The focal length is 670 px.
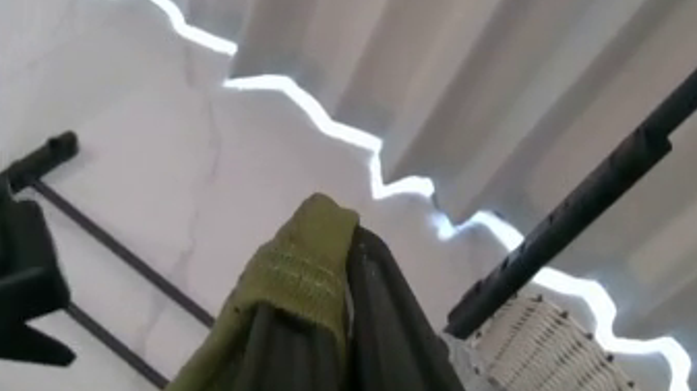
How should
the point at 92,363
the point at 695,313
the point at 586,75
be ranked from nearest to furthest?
the point at 92,363, the point at 586,75, the point at 695,313

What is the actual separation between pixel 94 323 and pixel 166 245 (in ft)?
0.68

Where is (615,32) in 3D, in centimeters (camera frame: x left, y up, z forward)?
(-41.2, 25.2, 112.2)

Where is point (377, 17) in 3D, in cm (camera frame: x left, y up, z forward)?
(-5.0, 33.8, 132.8)

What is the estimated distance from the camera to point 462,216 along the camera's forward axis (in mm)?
1442

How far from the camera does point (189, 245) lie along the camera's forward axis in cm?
119.1

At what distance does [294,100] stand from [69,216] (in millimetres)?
596

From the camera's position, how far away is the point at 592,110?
1243 mm

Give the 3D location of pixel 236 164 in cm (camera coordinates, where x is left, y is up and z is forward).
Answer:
(23.1, 6.3, 136.0)

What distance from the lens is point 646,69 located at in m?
1.17

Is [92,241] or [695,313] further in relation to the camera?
[695,313]

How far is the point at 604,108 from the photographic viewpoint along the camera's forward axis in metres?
1.23

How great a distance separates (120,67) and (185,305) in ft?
1.94

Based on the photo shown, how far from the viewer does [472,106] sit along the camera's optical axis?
1328 mm

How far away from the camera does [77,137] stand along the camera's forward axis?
1.22 metres

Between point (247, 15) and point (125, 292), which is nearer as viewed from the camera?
point (125, 292)

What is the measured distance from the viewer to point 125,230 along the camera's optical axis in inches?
45.55

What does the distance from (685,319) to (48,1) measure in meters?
1.50

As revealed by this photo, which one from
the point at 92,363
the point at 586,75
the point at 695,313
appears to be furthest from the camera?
the point at 695,313

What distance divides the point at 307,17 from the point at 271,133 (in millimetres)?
249

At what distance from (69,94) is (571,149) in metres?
0.98

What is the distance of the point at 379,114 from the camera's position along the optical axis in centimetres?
146.8

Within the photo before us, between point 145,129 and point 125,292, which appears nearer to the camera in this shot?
point 125,292
